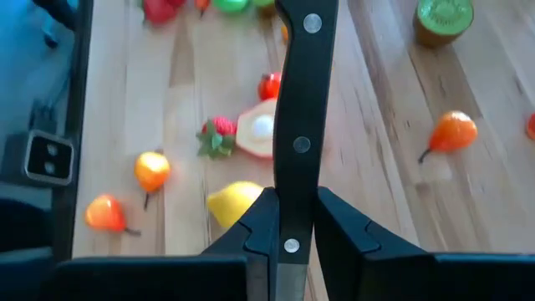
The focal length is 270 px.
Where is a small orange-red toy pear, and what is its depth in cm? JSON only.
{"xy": [104, 216], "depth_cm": 23.7}
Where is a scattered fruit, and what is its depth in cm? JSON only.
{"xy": [454, 136], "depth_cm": 22.2}
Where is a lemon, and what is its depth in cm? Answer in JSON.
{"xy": [231, 201], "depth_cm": 21.4}
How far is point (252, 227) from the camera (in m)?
0.069
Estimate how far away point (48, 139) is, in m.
0.253
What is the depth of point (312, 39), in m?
0.085
